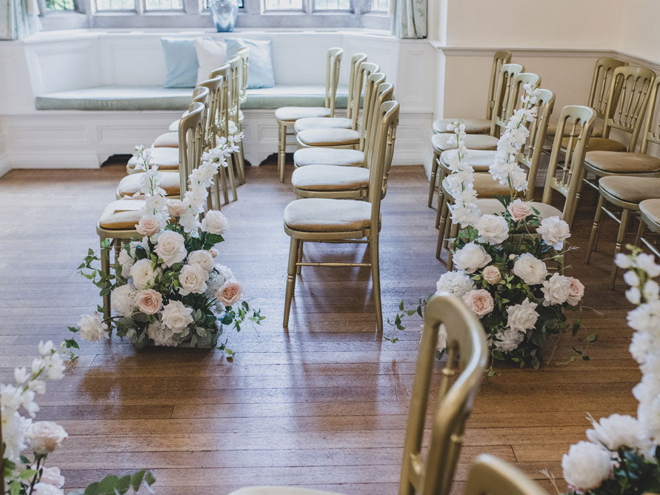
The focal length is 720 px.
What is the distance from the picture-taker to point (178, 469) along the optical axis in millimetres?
2275

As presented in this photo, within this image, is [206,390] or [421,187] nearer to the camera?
[206,390]

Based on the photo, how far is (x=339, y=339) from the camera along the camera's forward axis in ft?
10.2

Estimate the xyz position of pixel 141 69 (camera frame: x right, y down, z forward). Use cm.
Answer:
(-169, -160, 650)

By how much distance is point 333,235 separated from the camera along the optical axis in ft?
9.94

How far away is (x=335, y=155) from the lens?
4.11 metres

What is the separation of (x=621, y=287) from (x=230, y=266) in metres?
2.03

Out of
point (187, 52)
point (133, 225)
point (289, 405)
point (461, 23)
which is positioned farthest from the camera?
point (187, 52)

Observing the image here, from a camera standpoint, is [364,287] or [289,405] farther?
[364,287]

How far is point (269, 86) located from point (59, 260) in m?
2.91

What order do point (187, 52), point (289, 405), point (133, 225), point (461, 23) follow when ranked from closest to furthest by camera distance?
1. point (289, 405)
2. point (133, 225)
3. point (461, 23)
4. point (187, 52)

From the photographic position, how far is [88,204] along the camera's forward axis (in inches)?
198

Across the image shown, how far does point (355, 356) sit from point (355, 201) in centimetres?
73

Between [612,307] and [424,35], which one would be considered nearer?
[612,307]

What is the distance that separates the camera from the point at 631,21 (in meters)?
4.83

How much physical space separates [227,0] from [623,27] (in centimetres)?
338

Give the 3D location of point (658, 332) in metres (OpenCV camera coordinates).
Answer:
(0.55, 0.14, 1.18)

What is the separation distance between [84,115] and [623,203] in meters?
4.33

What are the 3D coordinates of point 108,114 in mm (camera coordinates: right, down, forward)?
(-1809, -1087, 5943)

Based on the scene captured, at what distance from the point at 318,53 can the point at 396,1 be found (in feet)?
3.28

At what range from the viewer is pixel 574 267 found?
12.6ft

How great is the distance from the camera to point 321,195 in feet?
11.7

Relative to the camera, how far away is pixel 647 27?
180 inches
